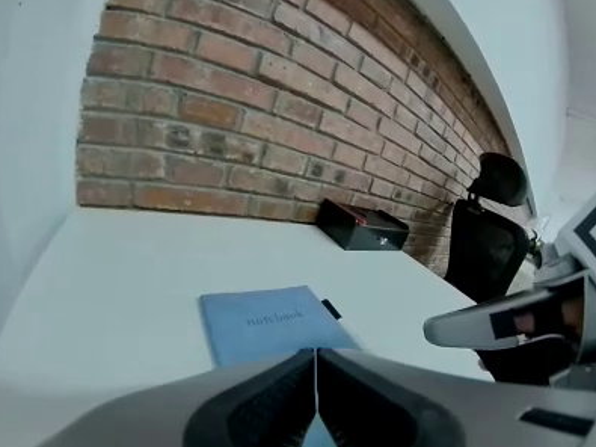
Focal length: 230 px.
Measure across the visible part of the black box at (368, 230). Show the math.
True size ≈ 26.2 cm
Edge pixels: (315, 220), (404, 238)
Size in pixels = √((404 - 315)² + (238 - 220)²) = 91 px
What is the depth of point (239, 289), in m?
0.292
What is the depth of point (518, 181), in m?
0.633
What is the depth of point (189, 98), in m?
0.346
